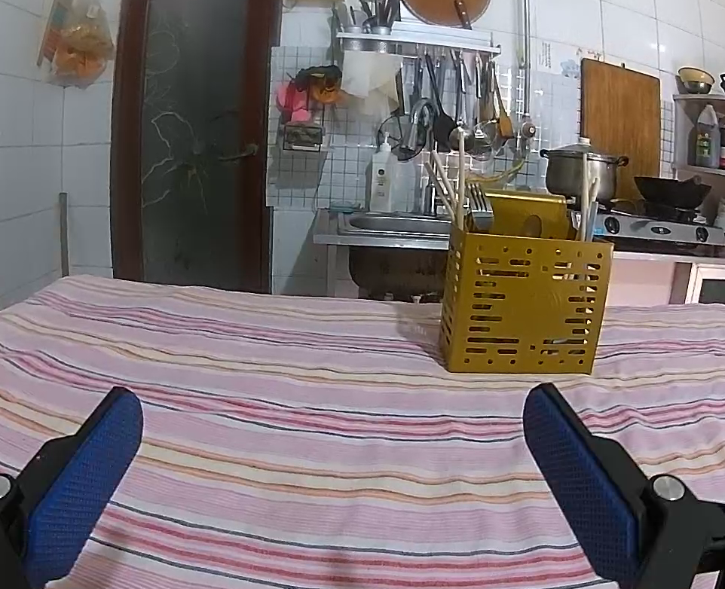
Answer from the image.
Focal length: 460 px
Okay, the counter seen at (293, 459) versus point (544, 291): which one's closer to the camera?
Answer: counter seen at (293, 459)
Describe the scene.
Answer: This is a kitchen seen across a surface covered with a striped pink cloth, with two dark gripper fingers with blue pads at the bottom edges. A gold perforated utensil holder stands on the cloth. Behind it are a sink, hanging utensils, a stove with cookware and a dark-framed door.
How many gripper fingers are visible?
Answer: Two gripper fingers.
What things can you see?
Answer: I can see a striped cloth, a gold utensil holder, a sink, hanging utensils, a lidded pot, a stove, a wooden board and a door.
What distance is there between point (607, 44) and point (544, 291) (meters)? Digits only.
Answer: 1.78
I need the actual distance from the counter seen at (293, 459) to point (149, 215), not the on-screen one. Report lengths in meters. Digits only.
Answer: 1.65
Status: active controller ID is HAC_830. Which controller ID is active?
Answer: The active controller ID is HAC_830.
